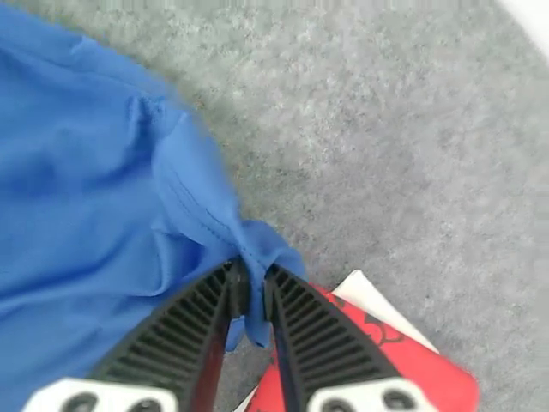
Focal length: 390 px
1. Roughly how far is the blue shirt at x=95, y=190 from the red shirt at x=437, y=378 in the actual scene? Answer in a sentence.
Measured point to point, the blue shirt at x=95, y=190 and the red shirt at x=437, y=378 are 24 cm apart.
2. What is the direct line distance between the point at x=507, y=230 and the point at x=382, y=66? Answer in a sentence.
The point at x=507, y=230 and the point at x=382, y=66 sit about 18 cm from each other.
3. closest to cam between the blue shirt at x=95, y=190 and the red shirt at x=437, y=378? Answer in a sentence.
Checking the blue shirt at x=95, y=190 against the red shirt at x=437, y=378, the one with less depth is the blue shirt.
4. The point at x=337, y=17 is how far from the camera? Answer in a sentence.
As far as I can tell, the point at x=337, y=17 is 25 cm from the camera.
